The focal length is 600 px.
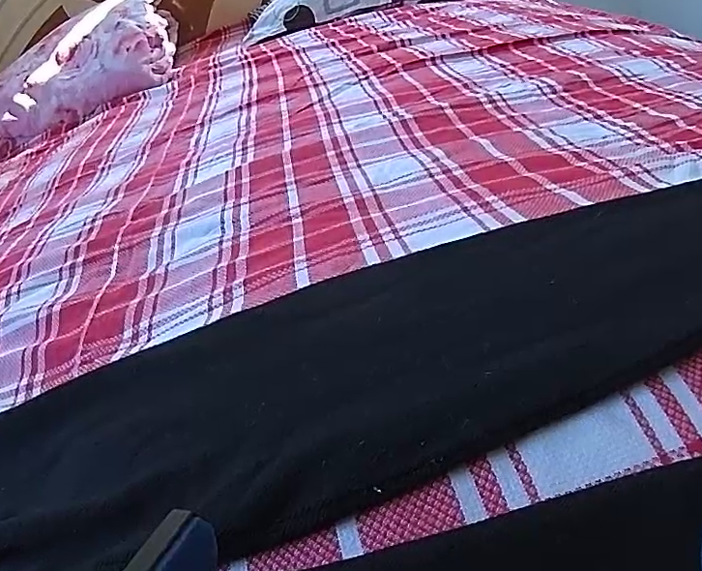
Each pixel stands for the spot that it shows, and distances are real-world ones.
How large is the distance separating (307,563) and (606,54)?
0.747 m

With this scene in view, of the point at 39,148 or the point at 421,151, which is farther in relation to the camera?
the point at 39,148

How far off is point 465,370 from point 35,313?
1.294 ft

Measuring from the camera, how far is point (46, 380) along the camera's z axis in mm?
367

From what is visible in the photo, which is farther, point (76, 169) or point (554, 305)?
point (76, 169)

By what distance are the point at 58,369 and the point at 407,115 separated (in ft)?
1.405

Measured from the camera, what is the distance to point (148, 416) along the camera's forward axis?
283 millimetres

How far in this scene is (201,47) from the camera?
5.126 feet

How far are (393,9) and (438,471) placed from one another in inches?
53.97

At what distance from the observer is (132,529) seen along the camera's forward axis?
22.4cm

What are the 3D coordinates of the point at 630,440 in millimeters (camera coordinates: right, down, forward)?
(94, 52, 181)

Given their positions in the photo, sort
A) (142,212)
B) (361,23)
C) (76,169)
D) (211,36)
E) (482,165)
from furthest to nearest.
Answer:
(211,36), (361,23), (76,169), (142,212), (482,165)

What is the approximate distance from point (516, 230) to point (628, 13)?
1952 millimetres

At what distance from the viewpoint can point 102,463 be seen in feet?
0.875

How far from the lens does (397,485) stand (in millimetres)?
194

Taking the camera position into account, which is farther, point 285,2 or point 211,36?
point 211,36

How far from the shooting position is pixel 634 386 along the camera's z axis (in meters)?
0.197

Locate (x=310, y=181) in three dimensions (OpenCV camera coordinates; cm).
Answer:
(-3.6, -9.0, 51.4)

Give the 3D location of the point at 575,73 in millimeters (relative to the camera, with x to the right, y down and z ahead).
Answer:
(258, -261, 647)

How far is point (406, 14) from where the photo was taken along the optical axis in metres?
1.262

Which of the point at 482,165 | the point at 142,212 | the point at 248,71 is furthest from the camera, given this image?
the point at 248,71

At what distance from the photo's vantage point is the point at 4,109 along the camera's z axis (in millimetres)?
1236

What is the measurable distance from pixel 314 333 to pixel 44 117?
4.107 feet
